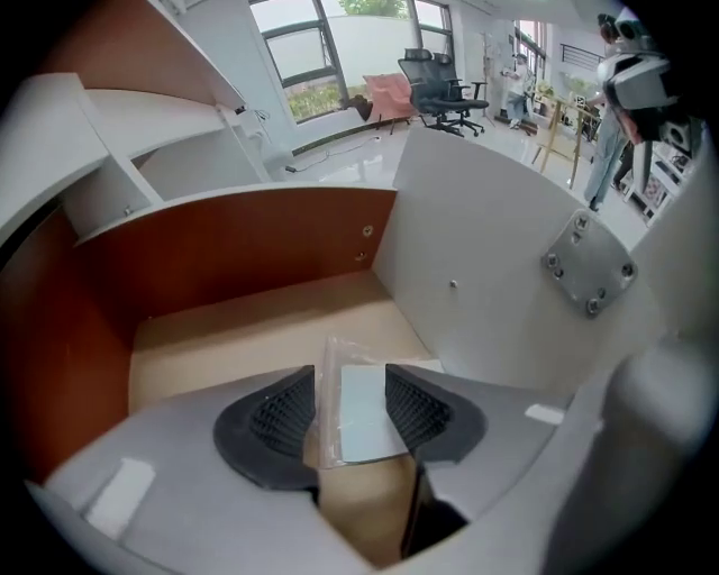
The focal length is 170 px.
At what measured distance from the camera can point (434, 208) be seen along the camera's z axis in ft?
0.39

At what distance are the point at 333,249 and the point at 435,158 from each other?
124 millimetres

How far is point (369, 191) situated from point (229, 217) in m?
0.12

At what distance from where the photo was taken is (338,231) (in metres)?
0.16

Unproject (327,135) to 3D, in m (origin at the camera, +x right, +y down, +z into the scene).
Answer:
(-0.418, -2.296, 2.060)

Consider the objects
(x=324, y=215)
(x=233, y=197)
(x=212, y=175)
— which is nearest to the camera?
(x=233, y=197)

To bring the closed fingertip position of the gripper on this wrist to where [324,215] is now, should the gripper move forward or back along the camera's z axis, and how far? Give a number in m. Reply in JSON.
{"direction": "forward", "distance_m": 0.030}

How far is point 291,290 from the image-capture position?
180 mm

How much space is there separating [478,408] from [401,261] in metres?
0.14

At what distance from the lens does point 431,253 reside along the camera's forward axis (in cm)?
13.2

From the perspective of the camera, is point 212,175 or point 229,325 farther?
point 212,175

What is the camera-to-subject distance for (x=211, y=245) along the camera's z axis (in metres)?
0.11

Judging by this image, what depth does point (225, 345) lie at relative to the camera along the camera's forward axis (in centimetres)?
13.1

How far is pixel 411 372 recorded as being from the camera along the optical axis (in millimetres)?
80

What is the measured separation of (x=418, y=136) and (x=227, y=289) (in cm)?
22.7

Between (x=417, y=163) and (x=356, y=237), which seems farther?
(x=356, y=237)

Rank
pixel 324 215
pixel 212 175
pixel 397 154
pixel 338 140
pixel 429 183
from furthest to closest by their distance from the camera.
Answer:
pixel 338 140, pixel 397 154, pixel 212 175, pixel 324 215, pixel 429 183

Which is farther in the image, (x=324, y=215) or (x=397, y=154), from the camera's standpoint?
(x=397, y=154)

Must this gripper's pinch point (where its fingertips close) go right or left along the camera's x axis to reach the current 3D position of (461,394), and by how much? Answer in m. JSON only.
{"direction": "right", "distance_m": 0.034}

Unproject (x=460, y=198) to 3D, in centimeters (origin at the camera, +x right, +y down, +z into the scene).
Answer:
(7.3, -6.1, 9.9)

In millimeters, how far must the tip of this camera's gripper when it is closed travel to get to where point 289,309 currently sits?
97

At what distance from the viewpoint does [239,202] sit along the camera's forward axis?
101mm

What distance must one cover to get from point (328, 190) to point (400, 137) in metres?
2.49

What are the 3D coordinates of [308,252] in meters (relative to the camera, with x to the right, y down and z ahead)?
(-0.046, -0.034, 0.163)

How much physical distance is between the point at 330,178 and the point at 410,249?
5.101 ft

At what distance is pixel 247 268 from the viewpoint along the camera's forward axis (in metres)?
0.14

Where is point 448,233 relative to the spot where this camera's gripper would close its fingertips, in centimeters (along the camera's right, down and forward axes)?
(6.2, -9.3, 0.4)
